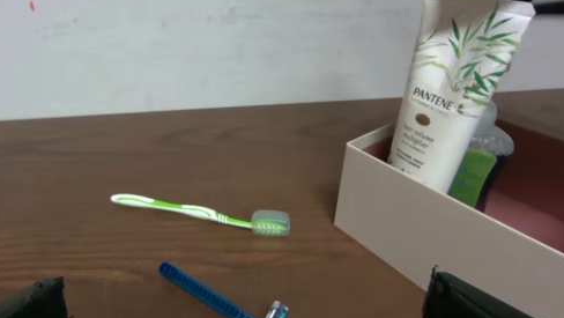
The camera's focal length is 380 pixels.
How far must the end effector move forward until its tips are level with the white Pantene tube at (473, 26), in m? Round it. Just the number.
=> 0.18
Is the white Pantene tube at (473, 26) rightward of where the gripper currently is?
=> Yep
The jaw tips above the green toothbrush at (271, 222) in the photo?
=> Nope
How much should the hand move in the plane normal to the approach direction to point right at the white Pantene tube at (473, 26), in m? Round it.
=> right by 0.15, then up by 0.05
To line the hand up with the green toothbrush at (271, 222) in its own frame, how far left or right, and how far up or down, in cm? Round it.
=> right by 3, then down by 14
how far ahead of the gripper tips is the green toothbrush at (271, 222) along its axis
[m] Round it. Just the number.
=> 0.22
